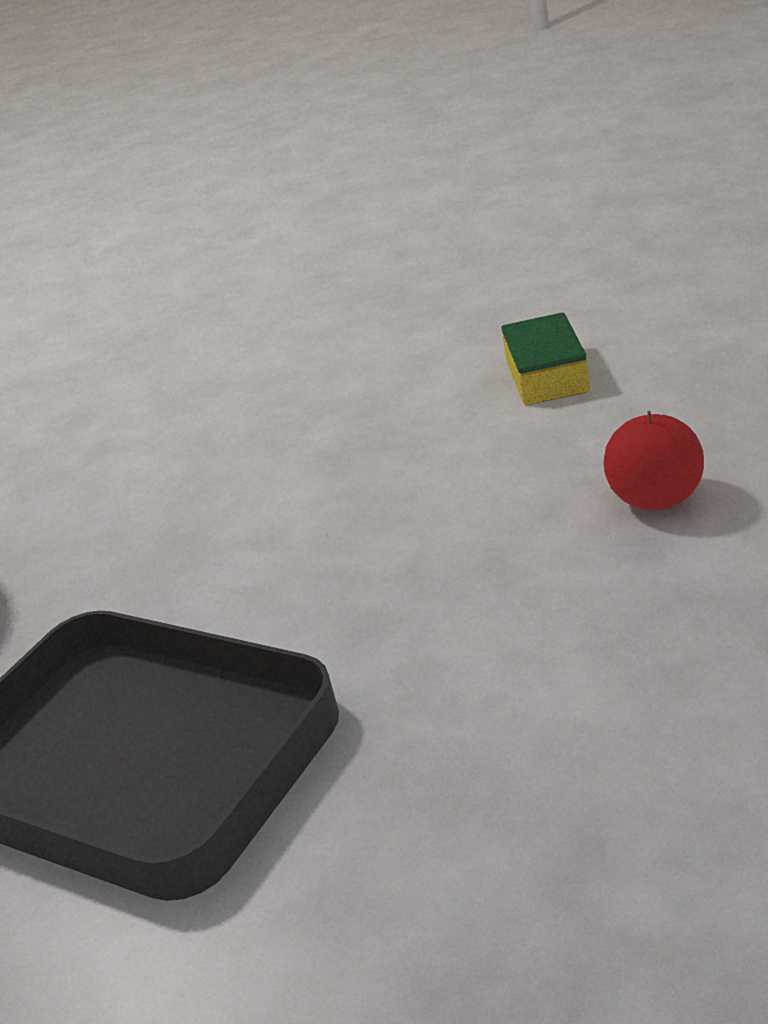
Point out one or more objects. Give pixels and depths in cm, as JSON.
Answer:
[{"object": "sponge", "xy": [545, 358], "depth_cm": 116.3}]

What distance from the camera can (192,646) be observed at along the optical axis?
939mm

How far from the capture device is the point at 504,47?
7.259ft

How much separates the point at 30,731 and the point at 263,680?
0.554ft

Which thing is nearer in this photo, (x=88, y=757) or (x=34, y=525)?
(x=88, y=757)

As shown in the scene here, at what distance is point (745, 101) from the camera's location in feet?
5.748

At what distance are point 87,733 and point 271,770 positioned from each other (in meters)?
0.170

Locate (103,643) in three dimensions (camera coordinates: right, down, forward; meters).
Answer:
(-0.213, 0.100, 0.989)

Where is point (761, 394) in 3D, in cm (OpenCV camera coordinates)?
(32.4, -10.1, 111.8)

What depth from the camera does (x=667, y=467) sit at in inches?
37.82

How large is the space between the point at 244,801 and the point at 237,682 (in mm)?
149

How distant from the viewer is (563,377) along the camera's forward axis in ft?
3.821

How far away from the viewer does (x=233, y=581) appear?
3.390 ft

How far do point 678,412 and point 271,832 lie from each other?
0.534 meters

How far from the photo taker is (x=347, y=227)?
1640mm

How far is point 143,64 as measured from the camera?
262.5 centimetres

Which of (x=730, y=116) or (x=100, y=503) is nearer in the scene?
(x=100, y=503)

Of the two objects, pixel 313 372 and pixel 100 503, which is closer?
pixel 100 503
